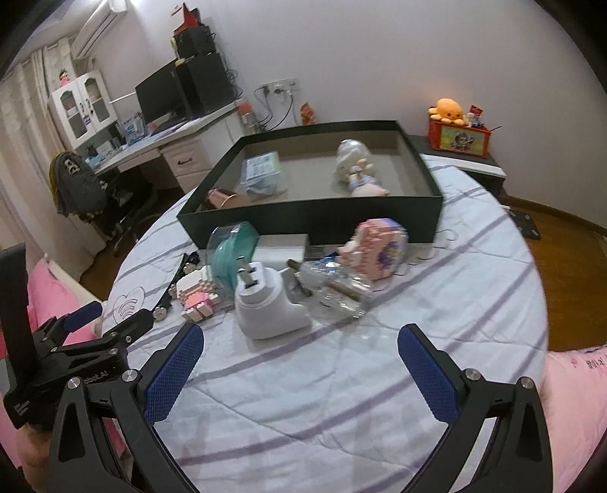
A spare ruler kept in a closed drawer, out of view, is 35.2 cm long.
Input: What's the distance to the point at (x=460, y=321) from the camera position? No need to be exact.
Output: Its depth is about 0.15 m.
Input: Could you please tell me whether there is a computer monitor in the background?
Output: Yes, there is.
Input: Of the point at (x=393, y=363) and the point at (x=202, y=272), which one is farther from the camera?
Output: The point at (x=202, y=272) sits farther back.
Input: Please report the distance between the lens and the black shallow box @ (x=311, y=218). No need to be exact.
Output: I'd estimate 0.21 m.
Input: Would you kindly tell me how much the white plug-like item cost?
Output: Sorry, I can't tell its price.
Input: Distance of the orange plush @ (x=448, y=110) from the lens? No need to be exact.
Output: Its depth is about 0.78 m.
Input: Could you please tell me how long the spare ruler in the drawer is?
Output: The spare ruler is 35.2 cm long.
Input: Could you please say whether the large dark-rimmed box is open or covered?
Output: The box is open at the top.
